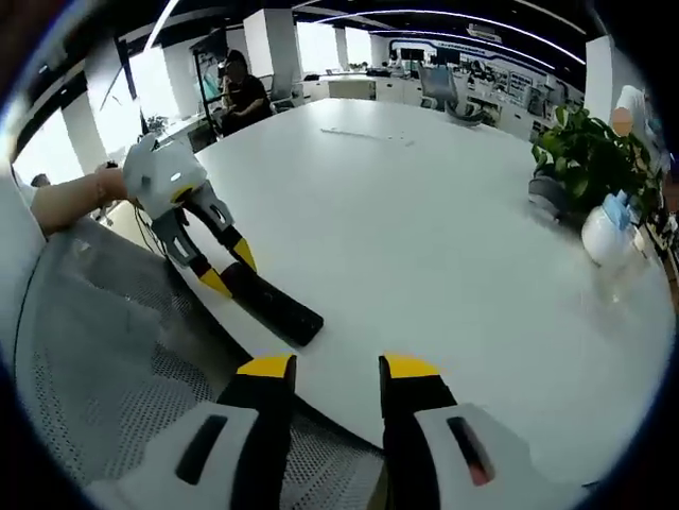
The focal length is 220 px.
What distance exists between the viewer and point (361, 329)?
0.716ft

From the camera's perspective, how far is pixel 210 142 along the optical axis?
76.02 inches

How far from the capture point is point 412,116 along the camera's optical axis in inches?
29.26

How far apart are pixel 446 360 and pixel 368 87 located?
329.0 cm

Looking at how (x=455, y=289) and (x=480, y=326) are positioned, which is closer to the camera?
(x=480, y=326)

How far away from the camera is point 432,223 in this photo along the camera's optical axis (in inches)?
12.28

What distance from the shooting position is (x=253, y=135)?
729 millimetres

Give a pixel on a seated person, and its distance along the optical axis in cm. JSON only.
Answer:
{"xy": [242, 95], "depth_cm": 171.7}

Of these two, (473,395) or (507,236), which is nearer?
(473,395)

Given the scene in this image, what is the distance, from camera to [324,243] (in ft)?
0.995

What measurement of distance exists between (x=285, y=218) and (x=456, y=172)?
0.367m

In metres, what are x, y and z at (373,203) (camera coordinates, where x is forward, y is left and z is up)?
(0.354, -0.060, 0.084)

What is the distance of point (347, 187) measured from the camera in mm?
394

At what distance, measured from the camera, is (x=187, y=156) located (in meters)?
0.161

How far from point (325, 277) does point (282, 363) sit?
6.92 inches

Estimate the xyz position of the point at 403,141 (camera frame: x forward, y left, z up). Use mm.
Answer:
(538, -183, 309)

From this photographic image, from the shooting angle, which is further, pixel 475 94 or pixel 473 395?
pixel 475 94

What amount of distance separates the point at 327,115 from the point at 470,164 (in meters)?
0.630
